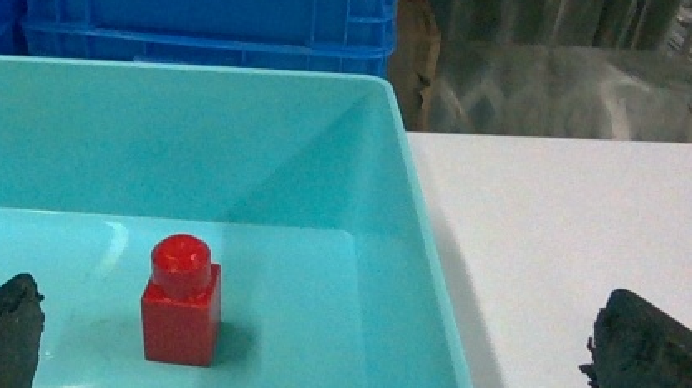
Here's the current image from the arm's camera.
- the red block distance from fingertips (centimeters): 20
